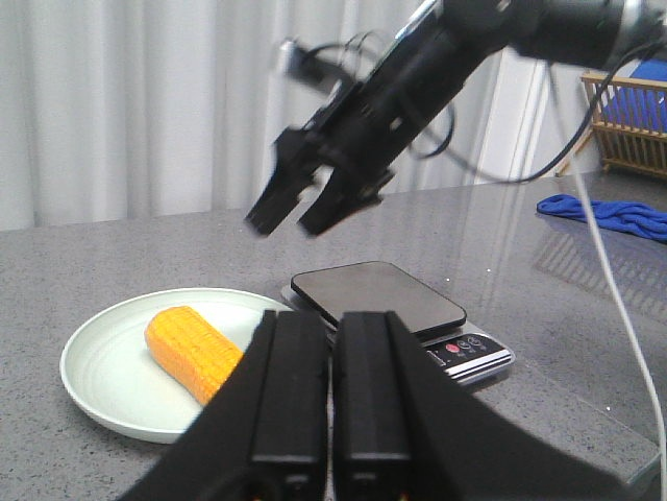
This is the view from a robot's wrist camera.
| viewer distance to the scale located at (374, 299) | 49.6 centimeters |
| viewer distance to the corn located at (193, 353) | 38.4 centimeters |
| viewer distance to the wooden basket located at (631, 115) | 132.3 centimeters |
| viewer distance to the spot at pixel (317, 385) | 8.7 centimeters |
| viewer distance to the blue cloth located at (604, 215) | 97.2 centimeters |
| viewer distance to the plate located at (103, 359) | 41.2 centimeters |
